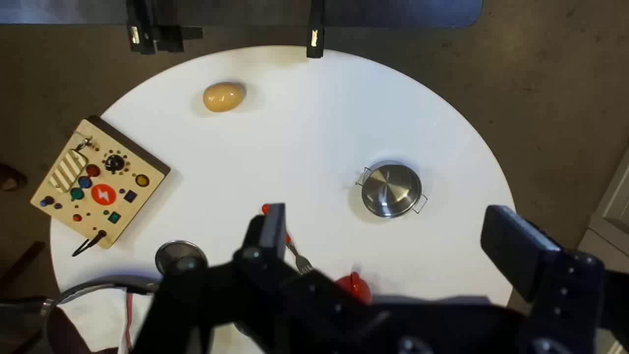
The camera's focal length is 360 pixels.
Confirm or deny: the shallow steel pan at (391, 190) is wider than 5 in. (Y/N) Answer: N
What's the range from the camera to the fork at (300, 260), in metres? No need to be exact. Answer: roughly 0.69 m
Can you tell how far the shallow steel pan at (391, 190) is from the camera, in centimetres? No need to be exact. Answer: roughly 61 cm
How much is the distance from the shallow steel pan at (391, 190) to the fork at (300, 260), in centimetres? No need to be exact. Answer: roughly 22 cm
